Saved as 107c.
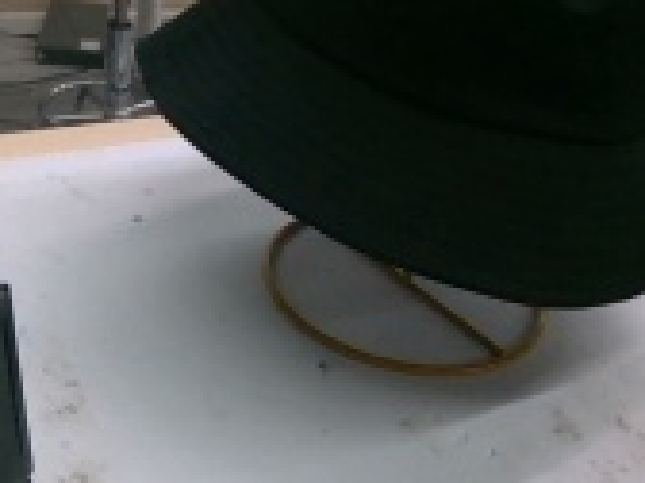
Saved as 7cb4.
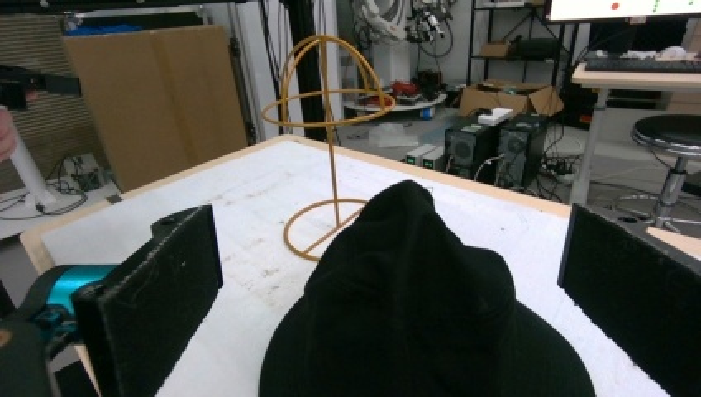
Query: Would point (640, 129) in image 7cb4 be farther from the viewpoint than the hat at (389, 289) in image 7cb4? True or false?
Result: true
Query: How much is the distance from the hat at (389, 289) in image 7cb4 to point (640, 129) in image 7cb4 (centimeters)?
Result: Close to 142.8 centimeters.
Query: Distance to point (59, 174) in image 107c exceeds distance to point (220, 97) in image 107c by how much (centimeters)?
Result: 18.4 centimeters behind.
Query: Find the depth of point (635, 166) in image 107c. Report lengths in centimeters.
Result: Maybe 35.7 centimeters.
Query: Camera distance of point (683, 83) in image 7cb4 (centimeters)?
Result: Close to 112.1 centimeters.
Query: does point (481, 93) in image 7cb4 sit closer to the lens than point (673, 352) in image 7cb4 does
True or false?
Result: false
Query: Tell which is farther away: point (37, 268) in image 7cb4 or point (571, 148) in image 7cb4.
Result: Point (571, 148) in image 7cb4, it's more distant.
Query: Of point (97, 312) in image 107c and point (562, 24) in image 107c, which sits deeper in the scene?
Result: Point (97, 312) in image 107c is further away.
